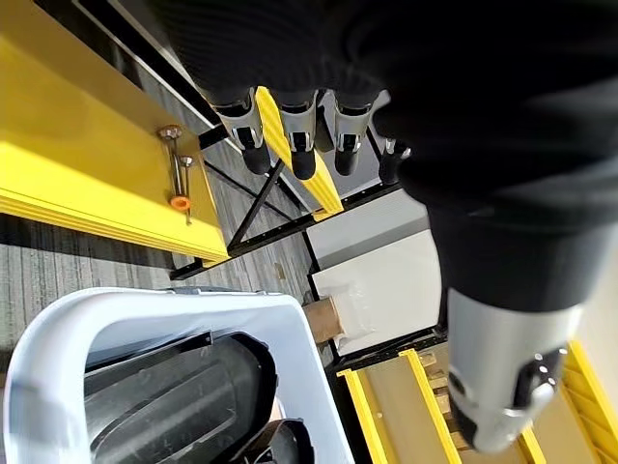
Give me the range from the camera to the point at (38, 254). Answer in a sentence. The point at (38, 254) sits about 56.6 centimetres away.
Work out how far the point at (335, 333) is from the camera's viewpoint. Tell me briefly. Roughly 155.3 centimetres from the viewpoint.
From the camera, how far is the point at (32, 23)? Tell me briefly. Around 52.3 centimetres.
